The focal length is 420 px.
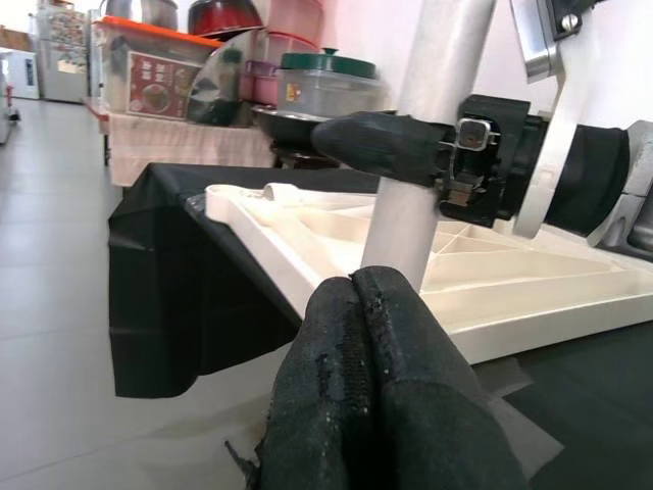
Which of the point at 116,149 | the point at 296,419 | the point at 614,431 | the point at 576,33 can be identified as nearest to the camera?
the point at 296,419

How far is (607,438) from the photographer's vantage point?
27.1cm

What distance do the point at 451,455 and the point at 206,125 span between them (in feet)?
4.493

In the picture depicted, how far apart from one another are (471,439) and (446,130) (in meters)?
0.155

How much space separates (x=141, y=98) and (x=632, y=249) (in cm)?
129.4

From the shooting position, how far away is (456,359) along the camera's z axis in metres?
0.069

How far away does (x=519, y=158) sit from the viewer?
184mm

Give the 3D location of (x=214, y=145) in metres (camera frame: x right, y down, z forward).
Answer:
(-0.370, -0.319, 1.327)

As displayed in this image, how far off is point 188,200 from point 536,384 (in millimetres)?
468

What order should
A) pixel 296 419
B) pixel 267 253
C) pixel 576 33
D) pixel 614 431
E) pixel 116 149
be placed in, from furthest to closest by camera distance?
1. pixel 116 149
2. pixel 267 253
3. pixel 614 431
4. pixel 576 33
5. pixel 296 419

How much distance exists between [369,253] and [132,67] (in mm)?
1197

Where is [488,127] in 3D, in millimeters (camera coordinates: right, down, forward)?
(69, -52, 181)

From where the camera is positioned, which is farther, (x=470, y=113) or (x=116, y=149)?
(x=116, y=149)

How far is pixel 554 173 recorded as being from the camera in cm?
17.7

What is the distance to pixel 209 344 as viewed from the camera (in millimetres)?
895

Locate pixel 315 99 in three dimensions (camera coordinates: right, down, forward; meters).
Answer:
(-0.040, -0.409, 1.164)

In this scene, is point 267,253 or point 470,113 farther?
point 267,253

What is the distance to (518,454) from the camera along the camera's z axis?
244 mm

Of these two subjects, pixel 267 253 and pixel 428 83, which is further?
pixel 267 253

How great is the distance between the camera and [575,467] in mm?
243

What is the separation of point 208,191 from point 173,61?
906 mm

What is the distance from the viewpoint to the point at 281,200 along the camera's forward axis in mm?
502

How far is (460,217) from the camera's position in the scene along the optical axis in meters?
0.214
